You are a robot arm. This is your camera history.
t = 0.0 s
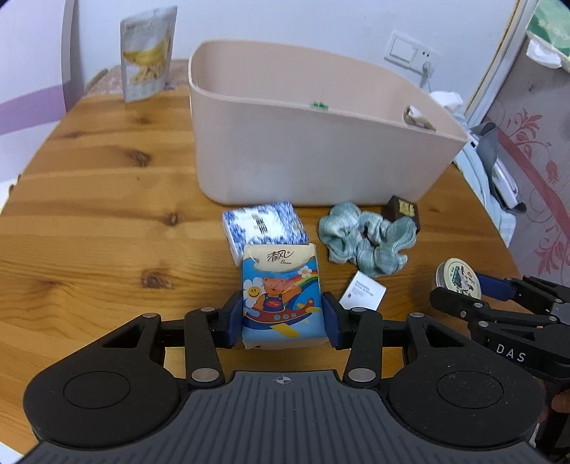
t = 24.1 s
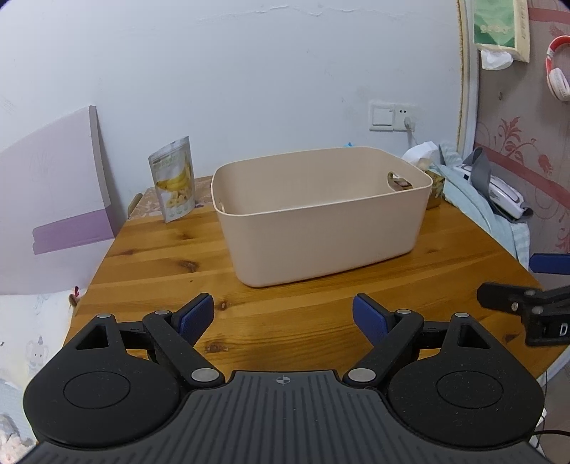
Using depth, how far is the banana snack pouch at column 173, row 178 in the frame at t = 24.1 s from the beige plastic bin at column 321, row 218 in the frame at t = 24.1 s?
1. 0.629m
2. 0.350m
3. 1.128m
2.
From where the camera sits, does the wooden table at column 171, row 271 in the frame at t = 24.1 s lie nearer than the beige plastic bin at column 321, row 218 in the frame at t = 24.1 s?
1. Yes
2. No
2.
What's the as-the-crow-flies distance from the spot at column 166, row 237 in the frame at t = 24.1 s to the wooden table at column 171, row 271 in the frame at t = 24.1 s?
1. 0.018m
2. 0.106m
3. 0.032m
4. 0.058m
2.
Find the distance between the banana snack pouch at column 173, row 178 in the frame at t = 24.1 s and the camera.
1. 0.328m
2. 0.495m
2.
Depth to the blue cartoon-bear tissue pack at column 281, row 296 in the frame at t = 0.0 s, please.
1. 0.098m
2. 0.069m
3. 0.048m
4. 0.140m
4.
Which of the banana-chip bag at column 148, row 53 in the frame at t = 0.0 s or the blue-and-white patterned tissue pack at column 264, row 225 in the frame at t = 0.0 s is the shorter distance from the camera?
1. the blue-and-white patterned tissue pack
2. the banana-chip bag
1.
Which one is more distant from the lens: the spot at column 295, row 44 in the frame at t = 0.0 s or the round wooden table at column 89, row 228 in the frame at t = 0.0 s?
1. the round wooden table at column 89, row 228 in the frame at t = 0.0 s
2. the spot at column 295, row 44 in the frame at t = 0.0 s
2.
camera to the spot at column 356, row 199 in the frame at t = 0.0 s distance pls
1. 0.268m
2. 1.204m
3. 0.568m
1.
